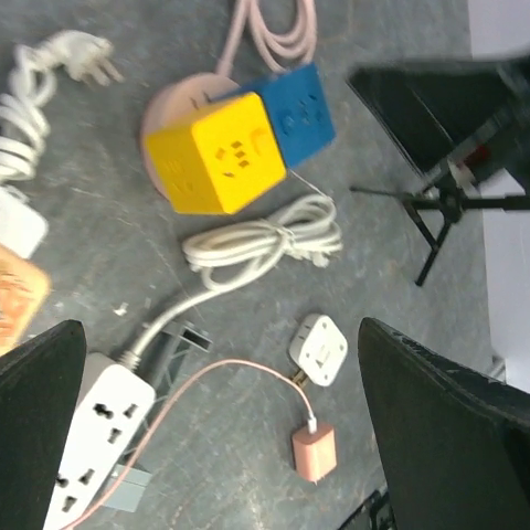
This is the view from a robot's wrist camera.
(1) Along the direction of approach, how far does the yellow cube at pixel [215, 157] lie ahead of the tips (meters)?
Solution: Close to 0.151 meters.
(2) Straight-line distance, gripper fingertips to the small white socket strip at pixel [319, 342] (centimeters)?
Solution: It measures 34.4 centimeters.
